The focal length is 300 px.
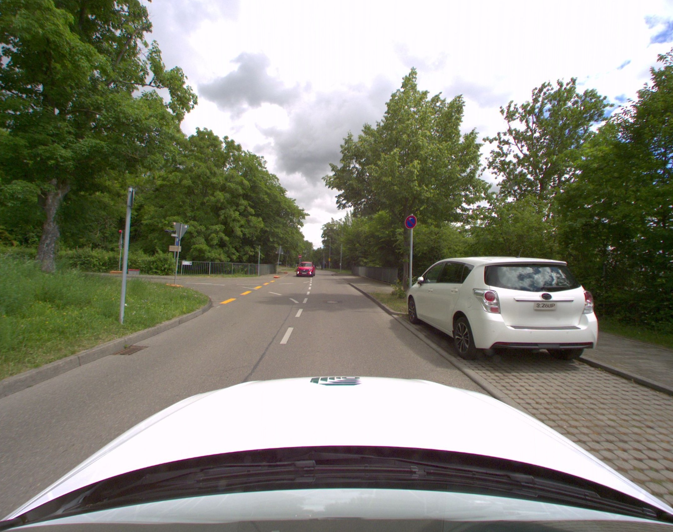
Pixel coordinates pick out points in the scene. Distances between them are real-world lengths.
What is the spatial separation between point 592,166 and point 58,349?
1187 cm

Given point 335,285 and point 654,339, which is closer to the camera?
point 654,339

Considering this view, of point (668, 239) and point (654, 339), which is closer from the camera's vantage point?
point (654, 339)

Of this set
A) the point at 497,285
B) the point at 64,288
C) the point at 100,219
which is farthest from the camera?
the point at 100,219

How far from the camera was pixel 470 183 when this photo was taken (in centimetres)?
1023

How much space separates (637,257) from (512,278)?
19.1ft

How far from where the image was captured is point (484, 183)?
10.4 meters

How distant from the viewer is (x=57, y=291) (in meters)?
6.51

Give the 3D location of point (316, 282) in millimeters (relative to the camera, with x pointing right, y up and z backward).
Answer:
(-1580, -1254, -23818)

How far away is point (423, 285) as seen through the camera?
22.5 feet

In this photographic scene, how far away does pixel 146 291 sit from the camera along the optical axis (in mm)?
9627

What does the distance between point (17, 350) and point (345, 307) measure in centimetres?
794

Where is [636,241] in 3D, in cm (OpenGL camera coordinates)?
(709, 57, -729)

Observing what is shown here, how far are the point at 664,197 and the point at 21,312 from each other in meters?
12.6

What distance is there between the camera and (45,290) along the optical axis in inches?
250

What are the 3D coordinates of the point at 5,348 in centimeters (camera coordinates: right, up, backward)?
(-448, -110, -402)

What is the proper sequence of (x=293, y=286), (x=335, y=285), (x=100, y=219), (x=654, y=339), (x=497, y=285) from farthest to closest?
(x=335, y=285) → (x=293, y=286) → (x=100, y=219) → (x=654, y=339) → (x=497, y=285)

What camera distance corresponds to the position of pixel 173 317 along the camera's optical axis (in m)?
7.41

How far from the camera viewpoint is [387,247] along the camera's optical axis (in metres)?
24.4

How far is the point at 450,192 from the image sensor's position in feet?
36.6

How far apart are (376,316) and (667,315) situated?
20.7 feet

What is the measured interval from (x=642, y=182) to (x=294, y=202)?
111ft

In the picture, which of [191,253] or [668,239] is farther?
[191,253]
